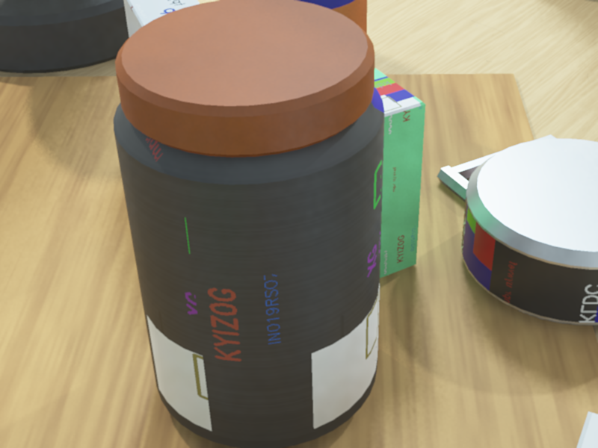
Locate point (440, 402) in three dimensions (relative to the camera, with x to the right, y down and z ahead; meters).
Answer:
(0.049, 0.061, 0.322)

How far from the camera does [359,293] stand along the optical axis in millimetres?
282

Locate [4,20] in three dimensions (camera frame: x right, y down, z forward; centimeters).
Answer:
(-16.2, -11.2, 51.8)

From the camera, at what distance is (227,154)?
0.783ft

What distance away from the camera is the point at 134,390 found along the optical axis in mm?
331

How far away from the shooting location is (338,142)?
0.25 metres

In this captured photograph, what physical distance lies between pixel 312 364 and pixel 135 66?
10.2 centimetres

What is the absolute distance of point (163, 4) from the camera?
41.8cm

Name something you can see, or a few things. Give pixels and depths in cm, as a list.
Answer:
- jar [255, 214]: 24.6 cm

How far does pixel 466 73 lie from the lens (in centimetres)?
52.3

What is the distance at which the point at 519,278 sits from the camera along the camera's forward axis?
34.6 cm

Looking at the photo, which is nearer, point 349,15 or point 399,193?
point 399,193

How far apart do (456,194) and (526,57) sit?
0.501 feet

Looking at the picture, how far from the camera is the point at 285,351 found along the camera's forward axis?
27.6cm

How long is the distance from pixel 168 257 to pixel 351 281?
0.05 m

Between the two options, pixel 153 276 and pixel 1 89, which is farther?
pixel 1 89

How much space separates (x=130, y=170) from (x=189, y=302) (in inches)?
1.65

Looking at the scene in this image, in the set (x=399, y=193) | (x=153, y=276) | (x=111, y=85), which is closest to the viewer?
(x=153, y=276)
